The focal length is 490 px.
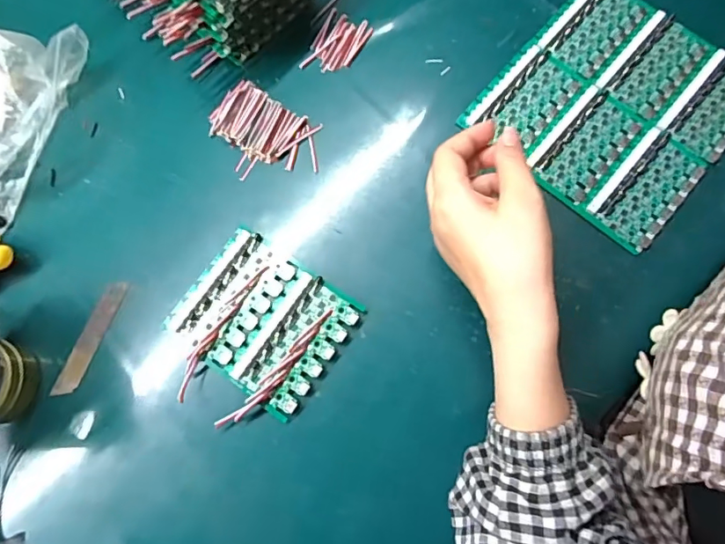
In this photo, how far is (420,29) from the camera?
0.453 meters

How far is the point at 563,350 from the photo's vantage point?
0.375 metres

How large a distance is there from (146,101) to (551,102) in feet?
1.197

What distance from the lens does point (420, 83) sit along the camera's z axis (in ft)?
1.434

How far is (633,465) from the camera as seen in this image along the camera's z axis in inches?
14.96

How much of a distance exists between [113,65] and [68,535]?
15.53 inches

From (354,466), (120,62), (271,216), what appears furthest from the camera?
(120,62)

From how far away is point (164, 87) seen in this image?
1.495ft

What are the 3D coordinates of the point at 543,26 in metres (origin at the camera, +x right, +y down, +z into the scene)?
(0.166, -0.224, 0.437)

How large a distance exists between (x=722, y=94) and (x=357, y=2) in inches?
13.17

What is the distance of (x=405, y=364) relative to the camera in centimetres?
38.5

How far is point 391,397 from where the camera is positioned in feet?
1.254

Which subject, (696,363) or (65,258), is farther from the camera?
(65,258)

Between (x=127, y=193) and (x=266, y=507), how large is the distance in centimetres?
28.3

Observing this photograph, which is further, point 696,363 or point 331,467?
point 331,467

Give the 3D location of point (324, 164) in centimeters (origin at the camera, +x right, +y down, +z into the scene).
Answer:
(-3.3, -9.4, 42.7)

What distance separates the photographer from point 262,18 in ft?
1.457

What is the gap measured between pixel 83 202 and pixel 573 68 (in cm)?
44.7

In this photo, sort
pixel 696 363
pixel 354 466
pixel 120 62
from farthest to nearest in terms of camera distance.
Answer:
pixel 120 62, pixel 354 466, pixel 696 363

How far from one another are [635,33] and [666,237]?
18.7 centimetres

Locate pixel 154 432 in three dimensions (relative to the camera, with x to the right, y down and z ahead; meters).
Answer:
(-0.158, 0.122, 0.388)

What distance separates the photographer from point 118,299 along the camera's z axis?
0.413 meters

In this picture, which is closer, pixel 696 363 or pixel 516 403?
pixel 696 363
